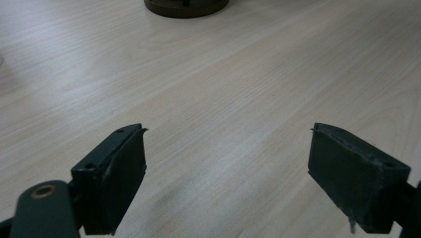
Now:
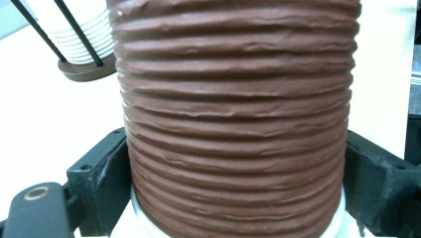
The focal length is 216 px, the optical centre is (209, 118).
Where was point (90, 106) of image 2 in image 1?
[168, 40]
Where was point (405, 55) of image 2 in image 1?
out of view
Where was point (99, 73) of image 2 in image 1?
[182, 12]
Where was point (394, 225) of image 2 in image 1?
on the gripper
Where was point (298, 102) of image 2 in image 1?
out of view
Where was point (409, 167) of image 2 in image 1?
on the gripper
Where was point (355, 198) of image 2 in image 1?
on the gripper
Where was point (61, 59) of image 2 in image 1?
out of view
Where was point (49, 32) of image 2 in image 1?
out of view
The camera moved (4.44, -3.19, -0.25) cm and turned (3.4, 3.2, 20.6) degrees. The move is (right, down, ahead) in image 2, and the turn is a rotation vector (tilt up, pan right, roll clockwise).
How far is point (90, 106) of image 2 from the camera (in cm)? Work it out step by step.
In image 1: (168, 40)
Lens distortion: small
With the camera's turn undone = (168, 40) rotated by (-3.4, -3.2, -20.6) degrees = (134, 74)
Parallax in x = 134 - 90 = 44 px
Pixels from centre = 134 - 209 = -75 px
Depth = (focal length * move right - pixels from centre * move ahead) / parallax = (216 * 4.44 - (-75) * (-0.25)) / 44 = (959.04 - 18.75) / 44 = 940.29 / 44 = 21.4 cm
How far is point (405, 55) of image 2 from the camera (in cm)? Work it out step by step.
In image 1: out of view, so can't triangulate
Estimated depth: about 18.0 cm
